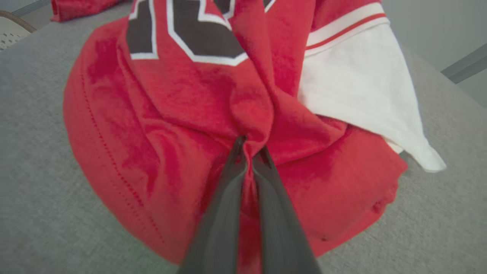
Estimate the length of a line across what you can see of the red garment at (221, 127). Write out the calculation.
Physical size ≈ 15.3 cm
Edges: (69, 136), (341, 121)
Apparent size = sqrt((341 - 69)^2 + (136 - 121)^2) = 272 px
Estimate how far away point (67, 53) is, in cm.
13.5
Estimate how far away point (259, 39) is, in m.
0.09
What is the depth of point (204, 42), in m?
0.09
